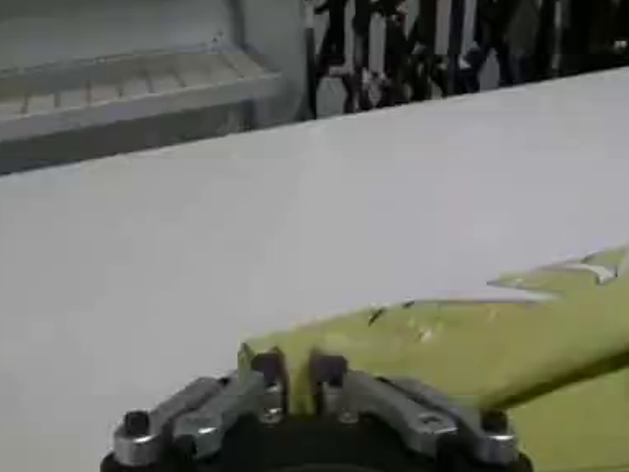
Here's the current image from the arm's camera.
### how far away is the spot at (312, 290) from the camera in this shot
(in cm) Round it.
33 centimetres

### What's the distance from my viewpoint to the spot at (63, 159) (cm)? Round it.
127 centimetres

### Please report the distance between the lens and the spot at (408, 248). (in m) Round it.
0.38 metres

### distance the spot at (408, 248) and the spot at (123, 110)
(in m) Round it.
0.73 metres

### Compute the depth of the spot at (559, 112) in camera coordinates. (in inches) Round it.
24 inches

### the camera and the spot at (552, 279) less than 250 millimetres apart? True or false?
False

